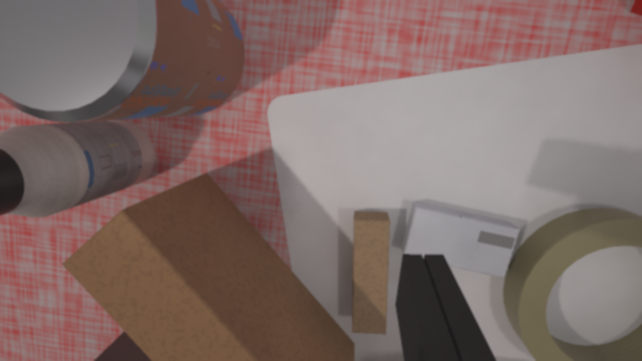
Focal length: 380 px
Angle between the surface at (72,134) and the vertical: 0°
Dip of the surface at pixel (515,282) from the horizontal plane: 90°
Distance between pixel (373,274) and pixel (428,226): 4.3 centimeters
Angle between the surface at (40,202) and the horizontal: 67°
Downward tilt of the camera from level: 78°
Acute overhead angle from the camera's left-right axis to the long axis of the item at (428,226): 11°
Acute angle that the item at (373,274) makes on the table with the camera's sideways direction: 90°
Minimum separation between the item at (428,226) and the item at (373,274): 0.9 centimeters
